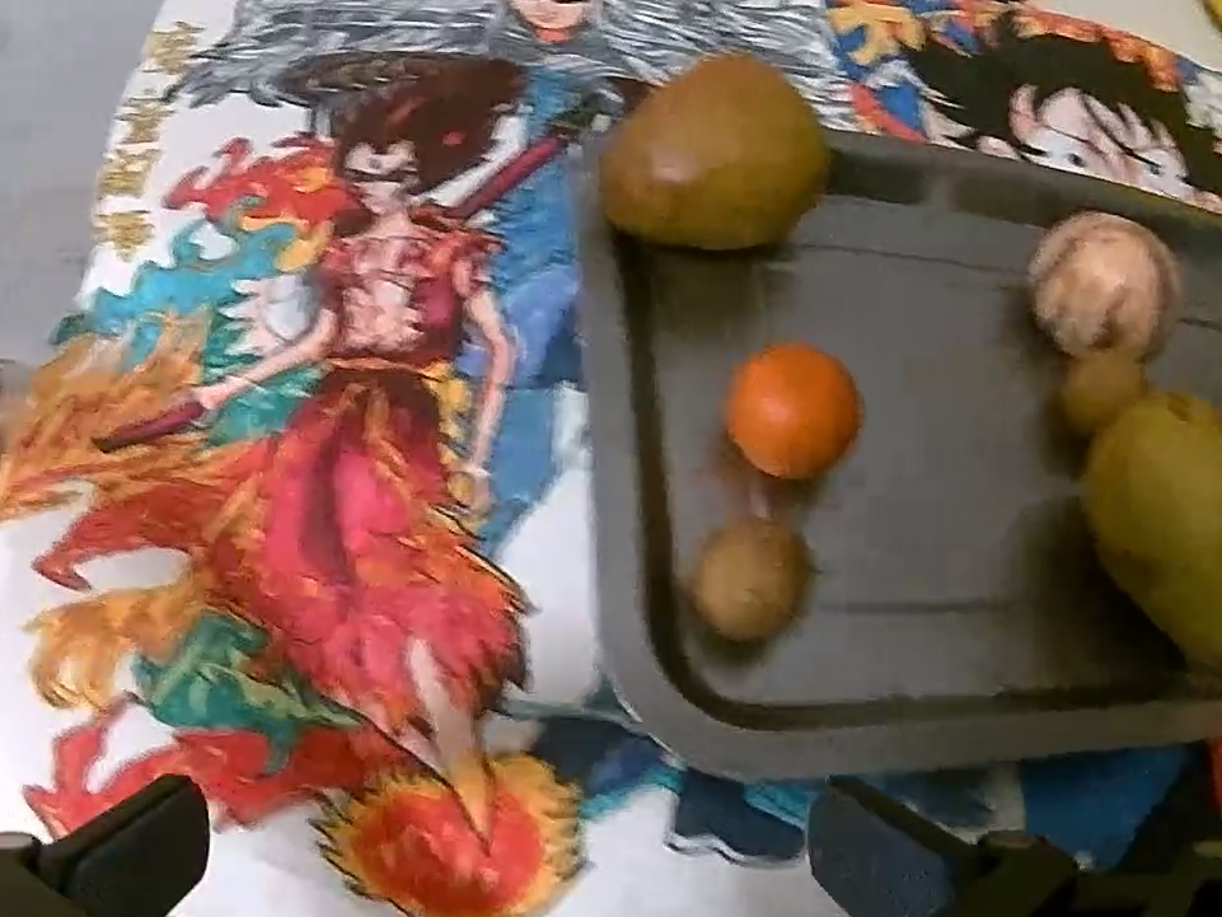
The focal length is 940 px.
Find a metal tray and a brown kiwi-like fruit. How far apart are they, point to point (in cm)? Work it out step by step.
Metal tray: pixel (961, 630), depth ≈ 21.9 cm
Brown kiwi-like fruit: pixel (750, 578), depth ≈ 20.0 cm
Offset in the image plane ≈ 6.4 cm
Depth offset = 21.9 - 20.0 = 1.9 cm
Straight-line distance = sqrt(offset in the image plane^2 + depth offset^2) = sqrt(6.4^2 + 1.9^2) = 6.7 cm
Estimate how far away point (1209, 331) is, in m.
0.27
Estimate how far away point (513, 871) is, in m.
0.20
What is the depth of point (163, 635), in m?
0.20
